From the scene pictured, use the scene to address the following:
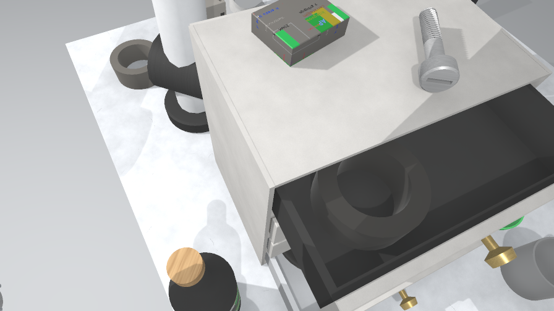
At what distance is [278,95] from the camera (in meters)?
0.34

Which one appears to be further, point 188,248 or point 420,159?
point 420,159

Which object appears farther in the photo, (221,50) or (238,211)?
(238,211)

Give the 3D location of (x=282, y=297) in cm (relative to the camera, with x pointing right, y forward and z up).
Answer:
(0.9, 54.6, -23.5)

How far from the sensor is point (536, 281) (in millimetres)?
526

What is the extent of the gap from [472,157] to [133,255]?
55.86 inches

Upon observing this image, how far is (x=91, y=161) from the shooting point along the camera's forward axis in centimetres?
165.6

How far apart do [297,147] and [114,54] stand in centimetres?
60.4

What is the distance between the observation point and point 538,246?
0.58 m

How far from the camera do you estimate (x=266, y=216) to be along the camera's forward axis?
13.95 inches

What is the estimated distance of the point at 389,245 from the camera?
0.34 metres

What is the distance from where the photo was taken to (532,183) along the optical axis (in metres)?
0.40

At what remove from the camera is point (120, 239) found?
58.19 inches

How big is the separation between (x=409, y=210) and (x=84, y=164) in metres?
1.72

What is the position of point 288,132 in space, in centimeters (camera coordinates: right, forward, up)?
(1.1, 32.0, 2.2)

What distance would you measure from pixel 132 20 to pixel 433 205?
233.6cm
